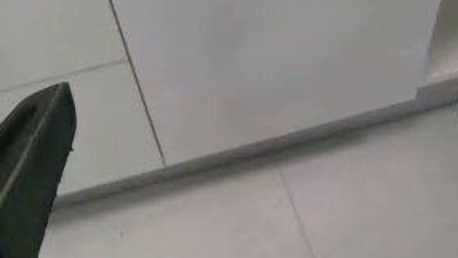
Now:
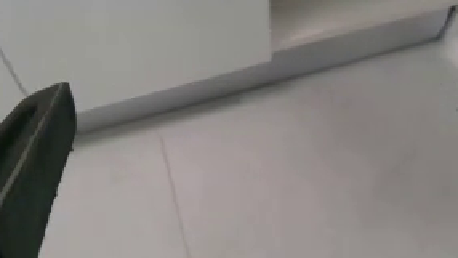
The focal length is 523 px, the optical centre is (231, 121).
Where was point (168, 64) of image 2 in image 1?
[312, 104]
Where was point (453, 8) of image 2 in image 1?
out of view
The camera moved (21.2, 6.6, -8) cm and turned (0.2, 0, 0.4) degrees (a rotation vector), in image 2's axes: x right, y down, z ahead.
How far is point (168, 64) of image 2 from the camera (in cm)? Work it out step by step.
In image 1: (312, 104)
Lens distortion: small
Corrected for the turn = (312, 104) rotated by (-0.2, 0, -0.4) degrees = (312, 105)
Disparity in x = 312 - 168 = 144 px
Pixels from centre = 312 - 231 = 81 px
Depth = (focal length * move right - pixels from centre * move ahead) / disparity = (523 * 21.2 - 81 * (-8)) / 144 = (11087.6 - (-648)) / 144 = 11735.6 / 144 = 81.5 cm
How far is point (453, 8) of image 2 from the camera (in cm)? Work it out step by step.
In image 1: out of view, so can't triangulate
Estimated depth ≈ 95.3 cm
